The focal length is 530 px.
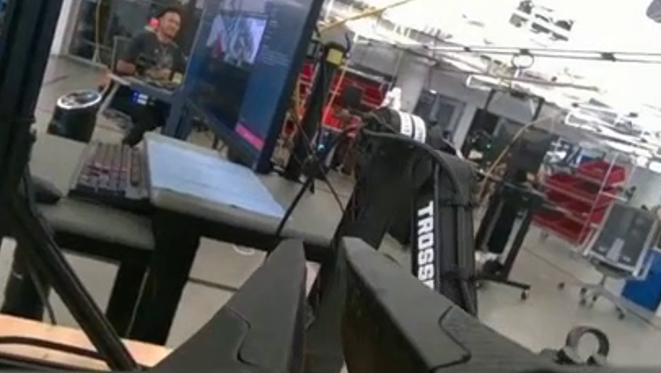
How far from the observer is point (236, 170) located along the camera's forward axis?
52.93 inches

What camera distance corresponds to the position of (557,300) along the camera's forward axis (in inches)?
216.79

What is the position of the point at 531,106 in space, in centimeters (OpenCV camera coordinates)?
(206.7, -83.5, 573.2)

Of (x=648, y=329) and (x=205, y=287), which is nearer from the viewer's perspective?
(x=205, y=287)

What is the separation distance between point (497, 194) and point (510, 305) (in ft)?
3.416

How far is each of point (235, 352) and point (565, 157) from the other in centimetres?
641.6

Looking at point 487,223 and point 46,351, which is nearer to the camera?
point 46,351

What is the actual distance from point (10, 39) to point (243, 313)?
465mm

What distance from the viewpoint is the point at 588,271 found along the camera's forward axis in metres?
6.258

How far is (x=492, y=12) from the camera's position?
5.508 m

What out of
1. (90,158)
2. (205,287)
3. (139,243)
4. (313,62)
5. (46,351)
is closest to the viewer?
(46,351)

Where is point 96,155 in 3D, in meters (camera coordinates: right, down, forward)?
(-0.554, -0.073, 1.194)

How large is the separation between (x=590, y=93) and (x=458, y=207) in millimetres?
5850

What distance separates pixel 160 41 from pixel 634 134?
4792 mm

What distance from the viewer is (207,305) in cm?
273.9

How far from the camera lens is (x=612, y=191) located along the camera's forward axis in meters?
6.010

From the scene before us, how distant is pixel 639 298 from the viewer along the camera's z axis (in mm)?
6179

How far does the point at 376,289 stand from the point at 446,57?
5.828 meters

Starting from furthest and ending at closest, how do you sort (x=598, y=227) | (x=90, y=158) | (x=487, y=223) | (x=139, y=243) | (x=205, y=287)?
1. (x=598, y=227)
2. (x=487, y=223)
3. (x=205, y=287)
4. (x=90, y=158)
5. (x=139, y=243)

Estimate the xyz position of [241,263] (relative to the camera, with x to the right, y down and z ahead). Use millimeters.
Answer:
(-593, 504, 3455)

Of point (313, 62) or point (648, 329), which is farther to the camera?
point (648, 329)

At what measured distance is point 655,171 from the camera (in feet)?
19.275

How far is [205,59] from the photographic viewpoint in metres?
1.242
